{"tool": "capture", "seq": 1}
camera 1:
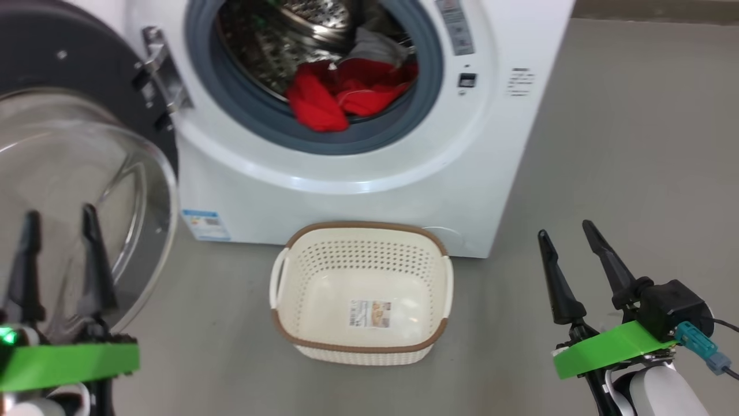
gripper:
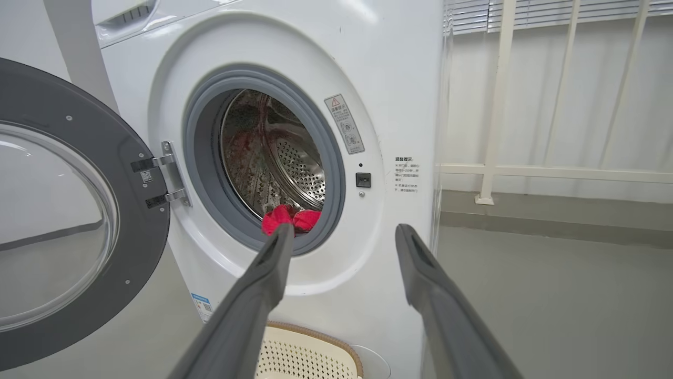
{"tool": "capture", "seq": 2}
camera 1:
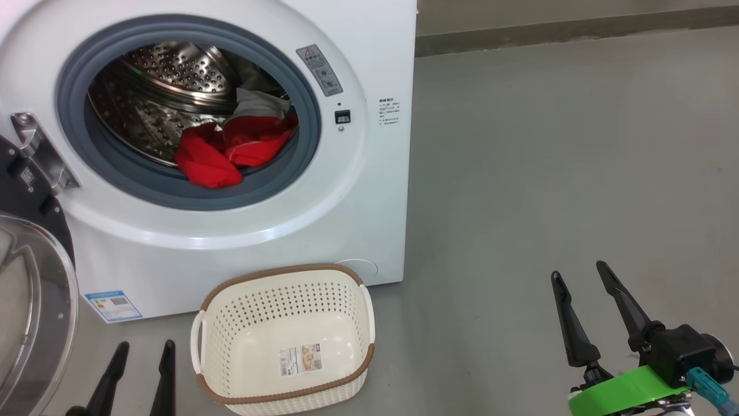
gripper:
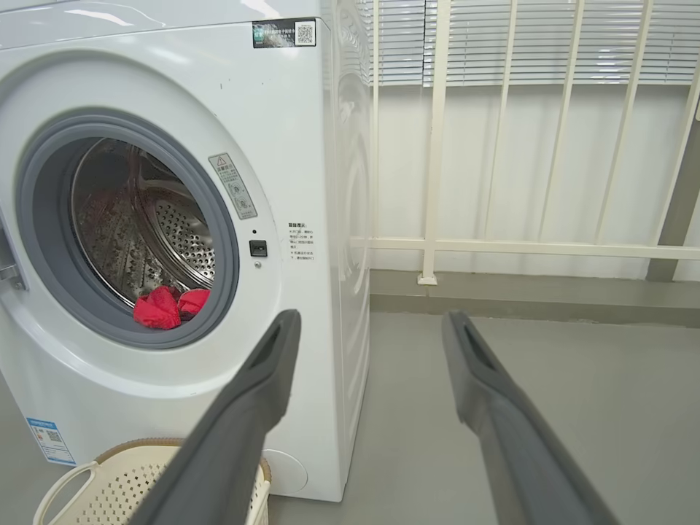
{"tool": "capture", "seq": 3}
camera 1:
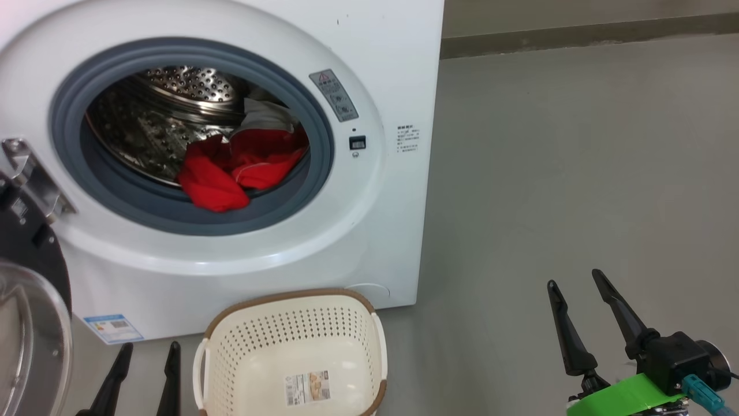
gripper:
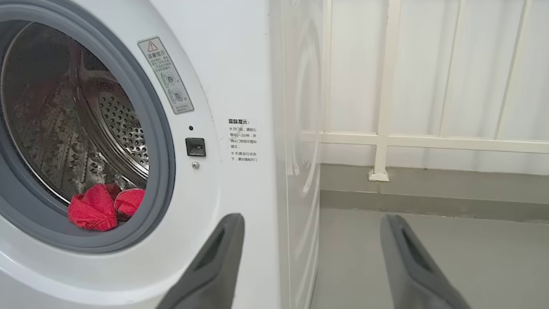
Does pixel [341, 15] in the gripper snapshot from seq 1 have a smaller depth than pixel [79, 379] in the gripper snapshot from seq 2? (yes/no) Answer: yes
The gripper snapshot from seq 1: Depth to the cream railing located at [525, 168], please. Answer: 1110 mm
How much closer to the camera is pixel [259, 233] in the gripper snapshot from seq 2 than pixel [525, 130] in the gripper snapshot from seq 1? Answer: 667 mm
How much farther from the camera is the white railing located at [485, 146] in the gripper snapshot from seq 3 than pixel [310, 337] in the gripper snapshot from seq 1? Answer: 685 mm
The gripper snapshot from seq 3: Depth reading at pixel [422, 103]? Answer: 1357 mm
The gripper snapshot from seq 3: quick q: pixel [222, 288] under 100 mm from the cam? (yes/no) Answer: yes
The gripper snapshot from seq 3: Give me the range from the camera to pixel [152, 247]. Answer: 487 mm
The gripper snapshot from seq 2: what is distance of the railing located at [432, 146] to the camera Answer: 1299 mm
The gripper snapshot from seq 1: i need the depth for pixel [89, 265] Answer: 448 mm
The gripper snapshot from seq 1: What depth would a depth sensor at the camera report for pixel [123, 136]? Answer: 454 mm
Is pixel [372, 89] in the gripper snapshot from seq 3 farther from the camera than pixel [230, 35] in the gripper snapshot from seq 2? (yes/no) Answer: yes
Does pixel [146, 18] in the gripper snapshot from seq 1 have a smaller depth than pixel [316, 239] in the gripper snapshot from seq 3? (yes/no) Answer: yes
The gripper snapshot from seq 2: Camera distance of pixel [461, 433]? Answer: 771 mm
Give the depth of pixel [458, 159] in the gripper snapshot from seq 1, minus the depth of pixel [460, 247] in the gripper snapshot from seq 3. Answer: 284 mm
